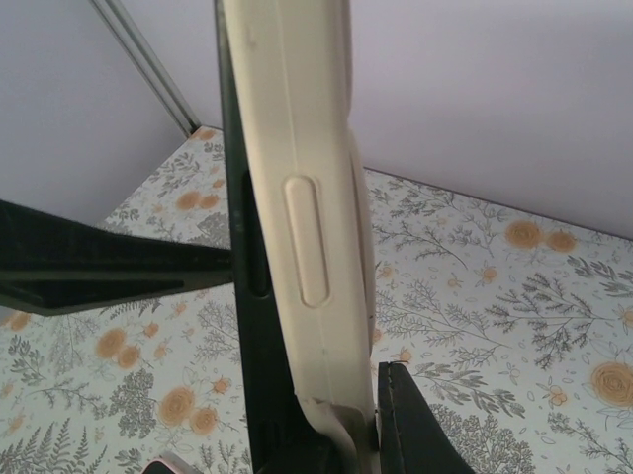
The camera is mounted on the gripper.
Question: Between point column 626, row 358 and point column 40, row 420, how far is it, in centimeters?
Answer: 63.8 cm

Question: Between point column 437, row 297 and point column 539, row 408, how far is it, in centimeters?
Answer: 14.5 cm

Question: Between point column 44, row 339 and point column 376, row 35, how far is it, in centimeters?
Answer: 57.6 cm

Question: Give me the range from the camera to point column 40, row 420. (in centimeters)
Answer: 52.6 cm

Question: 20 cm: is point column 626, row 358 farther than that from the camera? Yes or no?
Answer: yes

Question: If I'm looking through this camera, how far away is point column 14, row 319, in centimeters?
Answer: 64.7 cm

